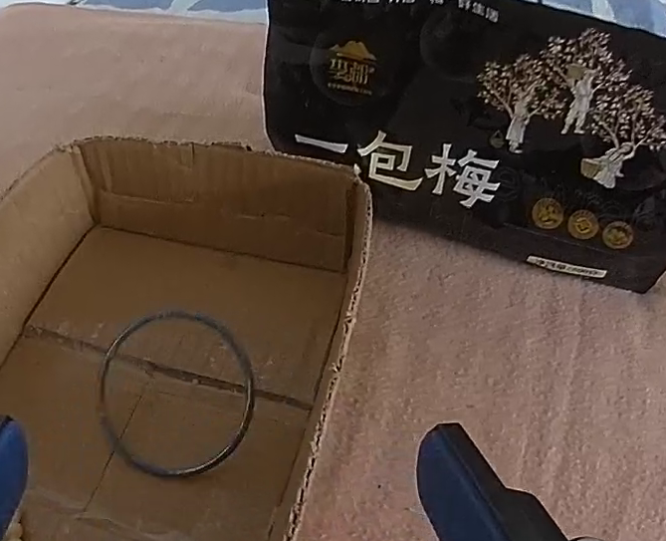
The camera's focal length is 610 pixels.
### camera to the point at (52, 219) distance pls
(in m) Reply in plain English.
Estimated at 0.301m.

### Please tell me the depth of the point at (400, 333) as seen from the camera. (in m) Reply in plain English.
Roughly 0.300m from the viewpoint.

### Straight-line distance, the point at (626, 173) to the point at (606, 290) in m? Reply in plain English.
0.074m

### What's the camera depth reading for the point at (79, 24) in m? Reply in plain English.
Approximately 0.511m.

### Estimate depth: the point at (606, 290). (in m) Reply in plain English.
About 0.323m.

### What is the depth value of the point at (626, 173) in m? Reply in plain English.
I'd say 0.277m.

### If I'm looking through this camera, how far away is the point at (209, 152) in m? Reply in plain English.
It's about 0.294m away.

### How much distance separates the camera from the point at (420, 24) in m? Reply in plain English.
The point at (420, 24) sits about 0.273m away.

